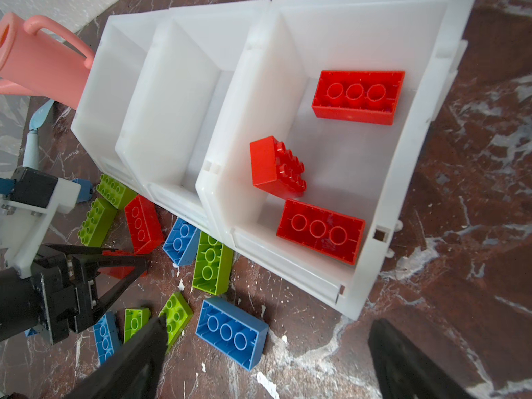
Suppose the image is rotated 180 degrees. Which of the blue lego seen at (229, 329) or the red lego seen at (355, 95) would end up nearer the bottom edge? Answer: The red lego
If the camera photo were rotated 360 degrees, which side of the red lego seen at (355, 95) would the blue lego seen at (229, 329) appear on: left or right? Answer: Left
Someone behind the camera is looking at the red lego seen at (355, 95). Which way should they turn their head to see the blue lego seen at (229, 329), right or left? Answer: Left
